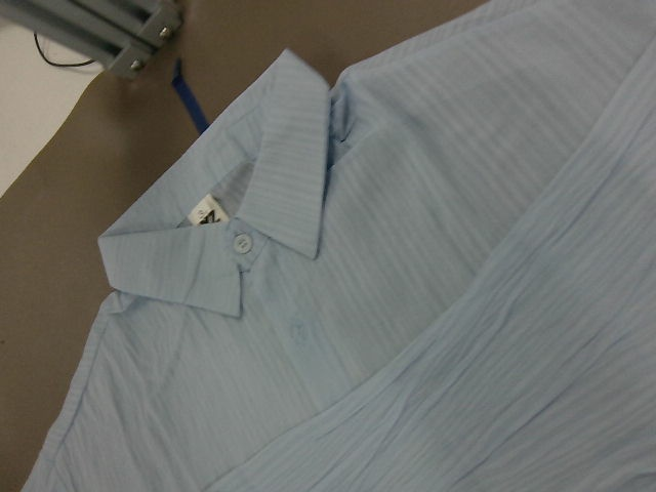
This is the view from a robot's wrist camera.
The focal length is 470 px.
**Question:** Is the point at (465, 443) more in the foreground than the point at (245, 180)? (Y/N)
**Answer:** Y

**Question:** Need to know the nearer one: the point at (467, 407) or the point at (261, 251). Use a full sentence.
**Answer:** Between the point at (467, 407) and the point at (261, 251), the lens is nearest to the point at (467, 407).

**Question:** What's the depth of the point at (372, 131) in this frame? Use a full sentence.
**Answer:** By my estimate, the point at (372, 131) is 10.8 inches from the camera.

